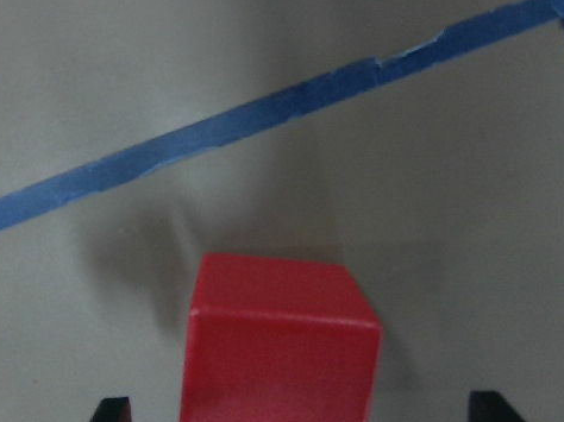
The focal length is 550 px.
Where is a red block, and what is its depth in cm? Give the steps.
Position in the image: (286, 332)
Endpoints: (185, 363), (373, 381)
Span in the image = √((373 - 185)² + (381 - 363)²) = 189 px
True span ≈ 4.7 cm
Depth = focal length · true span / span in the image = 550 · 4.7 / 189 = 13.7 cm
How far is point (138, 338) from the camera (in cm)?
18.5
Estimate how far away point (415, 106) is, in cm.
17.1
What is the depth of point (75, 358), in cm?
18.5
